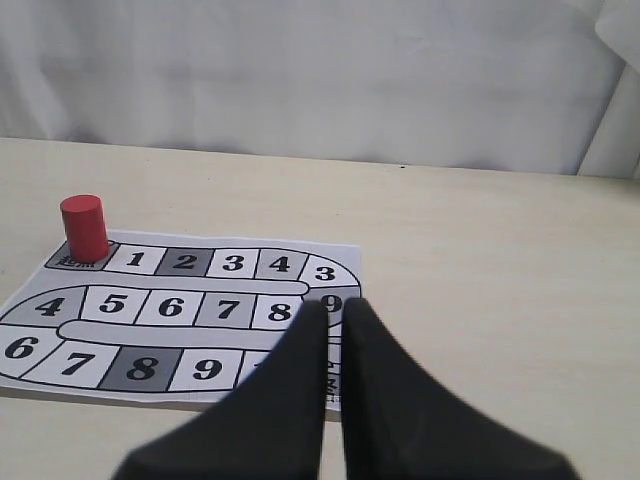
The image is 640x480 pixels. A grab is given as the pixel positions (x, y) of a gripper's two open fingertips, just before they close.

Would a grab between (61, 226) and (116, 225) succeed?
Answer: Yes

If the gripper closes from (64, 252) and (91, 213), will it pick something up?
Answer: Yes

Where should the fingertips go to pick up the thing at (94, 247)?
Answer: [[52, 237], [117, 226]]

